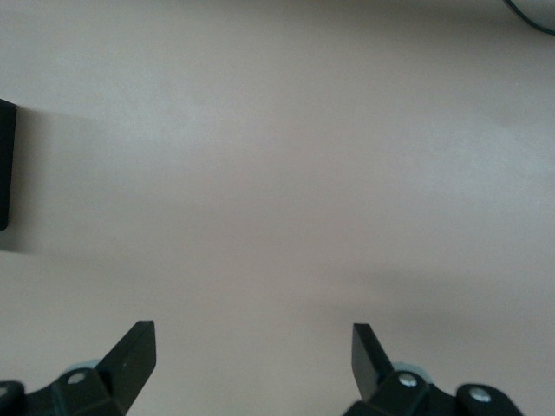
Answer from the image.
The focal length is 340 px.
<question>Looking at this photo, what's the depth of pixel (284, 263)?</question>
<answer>23.2 in</answer>
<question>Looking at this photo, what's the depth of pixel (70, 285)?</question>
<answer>23.4 in</answer>
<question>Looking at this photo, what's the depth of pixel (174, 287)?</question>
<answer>23.4 in</answer>
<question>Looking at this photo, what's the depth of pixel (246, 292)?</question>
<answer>23.4 in</answer>
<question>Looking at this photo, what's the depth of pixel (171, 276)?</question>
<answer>23.3 in</answer>
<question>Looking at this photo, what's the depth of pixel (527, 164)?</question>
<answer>22.6 in</answer>
